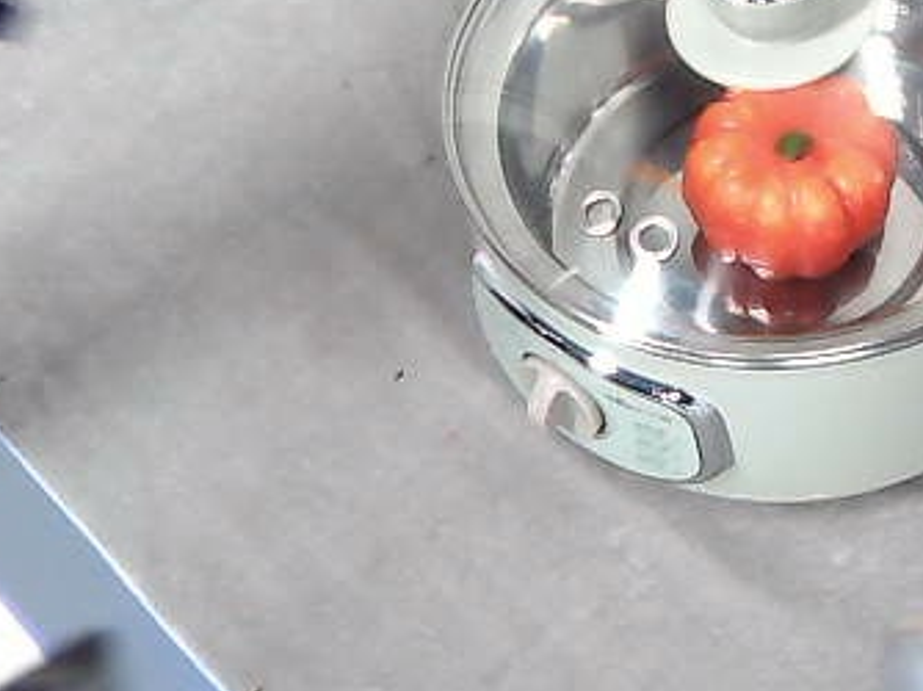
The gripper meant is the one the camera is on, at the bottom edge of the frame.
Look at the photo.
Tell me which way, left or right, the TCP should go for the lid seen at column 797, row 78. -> Should be right.
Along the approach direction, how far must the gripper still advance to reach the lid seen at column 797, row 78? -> 30.9cm ahead.
